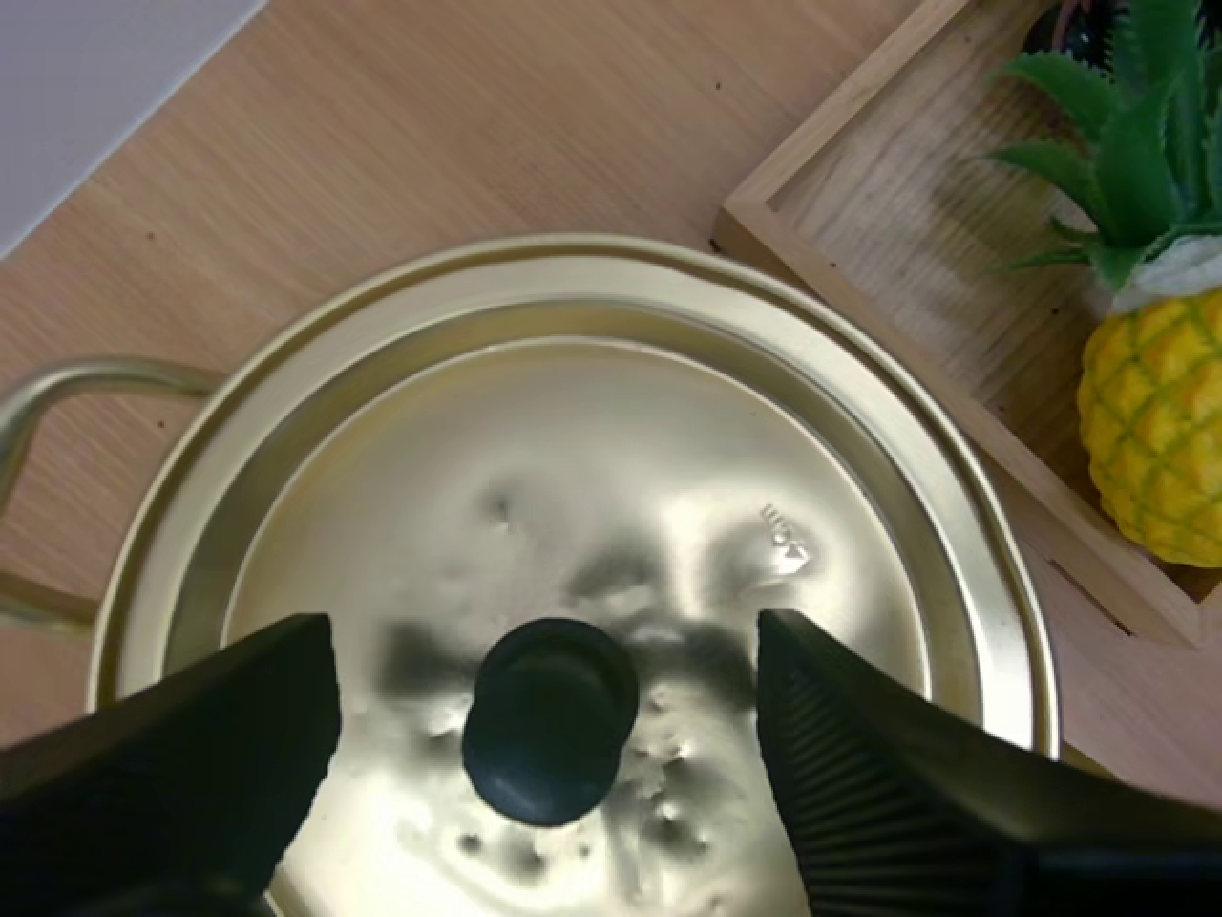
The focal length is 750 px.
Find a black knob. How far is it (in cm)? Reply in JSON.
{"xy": [554, 711], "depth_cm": 10.5}
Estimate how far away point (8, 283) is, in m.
0.217
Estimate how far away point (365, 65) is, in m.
0.220
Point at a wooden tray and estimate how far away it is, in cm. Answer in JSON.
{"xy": [881, 209], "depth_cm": 20.3}
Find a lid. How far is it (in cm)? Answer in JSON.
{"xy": [625, 438], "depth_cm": 13.9}
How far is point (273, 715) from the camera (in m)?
0.097
